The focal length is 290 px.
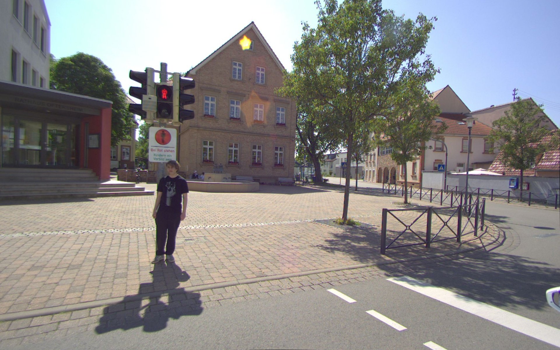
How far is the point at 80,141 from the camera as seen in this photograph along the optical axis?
15.7 meters

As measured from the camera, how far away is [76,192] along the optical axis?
11563 millimetres

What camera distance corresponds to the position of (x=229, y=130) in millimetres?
28049

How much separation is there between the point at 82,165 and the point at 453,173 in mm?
33204

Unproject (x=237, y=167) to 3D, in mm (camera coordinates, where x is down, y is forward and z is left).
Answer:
(-893, 28672, 4490)

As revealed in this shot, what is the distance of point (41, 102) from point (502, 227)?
19785 millimetres

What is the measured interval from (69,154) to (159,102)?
14.5 metres

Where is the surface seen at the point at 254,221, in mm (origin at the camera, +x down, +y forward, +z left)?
(1307, 8732, 849)

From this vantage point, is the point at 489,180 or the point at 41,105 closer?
the point at 41,105

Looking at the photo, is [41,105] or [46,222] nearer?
[46,222]

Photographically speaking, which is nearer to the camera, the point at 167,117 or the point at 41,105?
the point at 167,117

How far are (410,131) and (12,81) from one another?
61.4 ft

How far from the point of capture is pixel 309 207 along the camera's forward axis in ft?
41.5

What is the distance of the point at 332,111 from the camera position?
9086 millimetres

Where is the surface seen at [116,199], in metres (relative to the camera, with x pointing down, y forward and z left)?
(0.86, 11.45, 6.60)

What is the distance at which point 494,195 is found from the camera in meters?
25.8

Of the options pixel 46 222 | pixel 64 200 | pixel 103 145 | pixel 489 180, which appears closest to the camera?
pixel 46 222

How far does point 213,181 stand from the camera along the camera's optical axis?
18.5 m

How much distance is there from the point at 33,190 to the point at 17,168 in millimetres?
3369

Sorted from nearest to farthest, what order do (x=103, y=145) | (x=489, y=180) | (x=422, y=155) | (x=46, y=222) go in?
(x=46, y=222) < (x=103, y=145) < (x=489, y=180) < (x=422, y=155)

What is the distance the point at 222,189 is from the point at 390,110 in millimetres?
12738

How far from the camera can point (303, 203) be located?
45.9 feet

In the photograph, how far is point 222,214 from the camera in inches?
369
